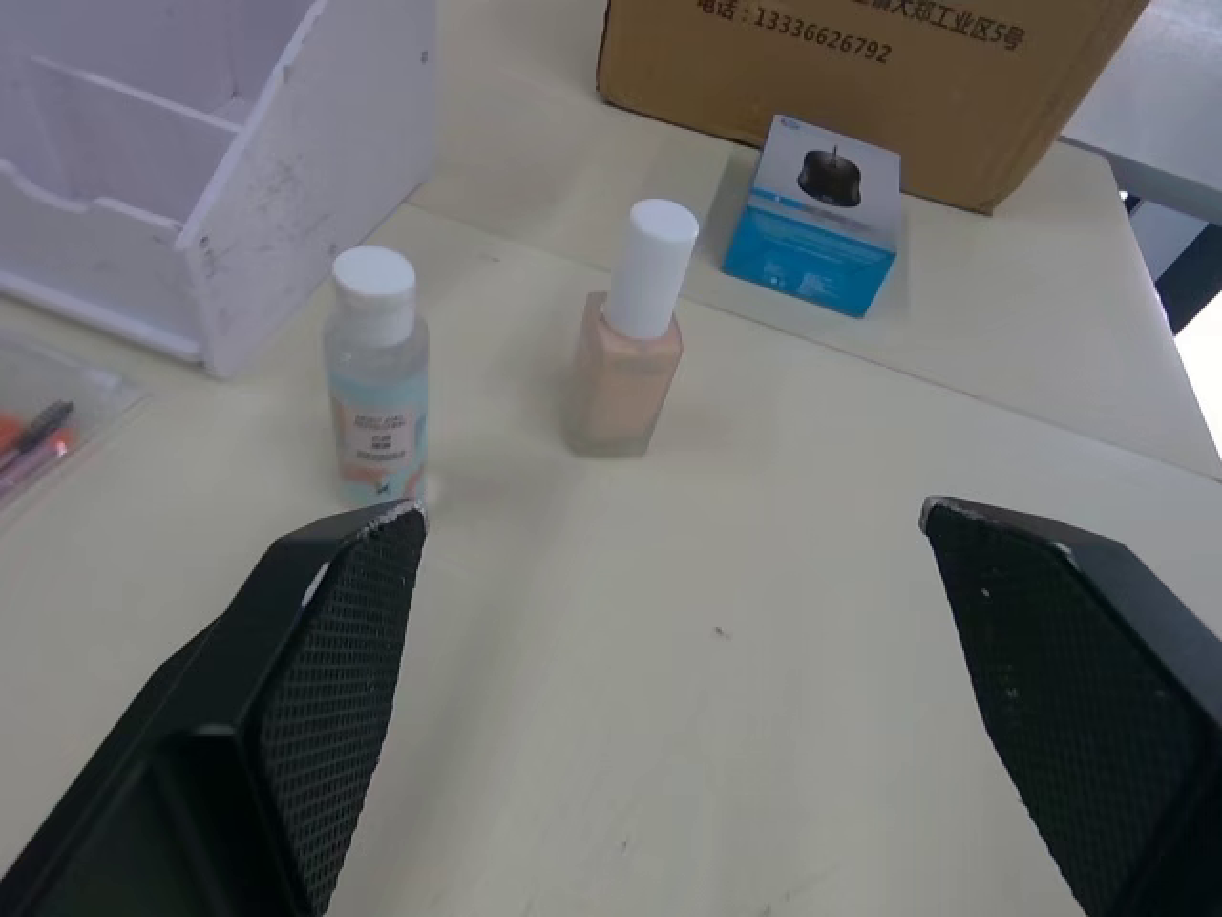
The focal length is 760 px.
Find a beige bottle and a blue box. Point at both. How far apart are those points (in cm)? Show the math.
Beige bottle: pixel (631, 348), depth ≈ 27.2 cm
Blue box: pixel (816, 239), depth ≈ 38.7 cm
Gap in the image plane ≈ 12.1 cm
Depth gap = 38.7 − 27.2 = 11.5 cm
Total distance = √(gap in the image plane² + depth gap²) = √(12.1² + 11.5²) = 16.7 cm
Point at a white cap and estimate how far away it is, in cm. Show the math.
Position in the image: (663, 230)
Edge pixels: (631, 337), (670, 203)
Size in the image = √((670 − 631)² + (337 − 203)²) = 140 px
Actual size ≈ 4.8 cm
Depth = focal length × actual size / size in the image = 760 × 4.8 / 140 = 26.1 cm
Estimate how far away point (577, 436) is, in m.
0.310
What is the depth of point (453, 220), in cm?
39.9
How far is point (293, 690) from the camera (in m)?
0.063
